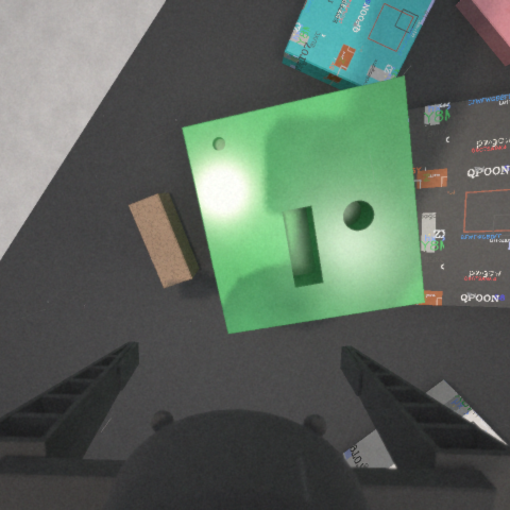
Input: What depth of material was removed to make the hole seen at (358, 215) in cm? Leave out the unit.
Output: 2.2
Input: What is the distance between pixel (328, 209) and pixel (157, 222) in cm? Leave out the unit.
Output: 11.3
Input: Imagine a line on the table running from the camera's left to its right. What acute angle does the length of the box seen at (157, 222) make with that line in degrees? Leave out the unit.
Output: 71
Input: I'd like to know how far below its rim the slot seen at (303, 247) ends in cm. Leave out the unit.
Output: 2.3
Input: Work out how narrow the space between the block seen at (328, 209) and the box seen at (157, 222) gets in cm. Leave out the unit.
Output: 2.3
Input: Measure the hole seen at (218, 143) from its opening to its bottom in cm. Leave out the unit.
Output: 0.8
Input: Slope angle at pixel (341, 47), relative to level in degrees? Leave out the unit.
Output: 0
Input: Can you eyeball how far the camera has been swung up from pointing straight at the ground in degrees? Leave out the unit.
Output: 12
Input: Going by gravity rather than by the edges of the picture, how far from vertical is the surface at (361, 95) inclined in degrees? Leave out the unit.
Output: 90
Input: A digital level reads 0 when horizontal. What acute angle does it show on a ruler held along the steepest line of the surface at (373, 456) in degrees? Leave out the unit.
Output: 90
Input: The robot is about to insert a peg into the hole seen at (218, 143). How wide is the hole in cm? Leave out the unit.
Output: 0.7
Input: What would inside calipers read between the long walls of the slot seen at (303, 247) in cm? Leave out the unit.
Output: 1.6
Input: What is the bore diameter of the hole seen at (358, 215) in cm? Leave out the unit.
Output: 1.6
